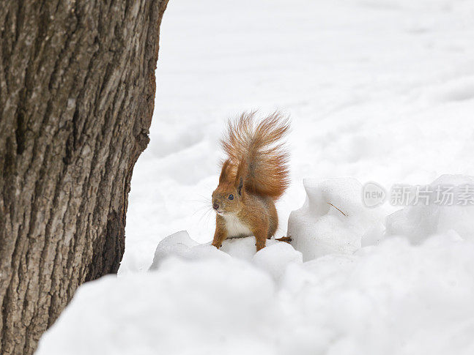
[request] Need the farther of the surface at 30,170 and the red squirrel from the camera.
[reply] the red squirrel
[request] Distance of the surface at 70,169 from camera < 7 ft?
[reply] yes
[request] If I'm looking through this camera, how far away is the surface at 275,181?
[reply] 6.5 ft
[request] i need the depth for the surface at 30,116
[reply] 4.6 ft
[request] Length of the straight line joining the red squirrel at 252,178 and the surface at 70,169?
[reply] 2.0 ft
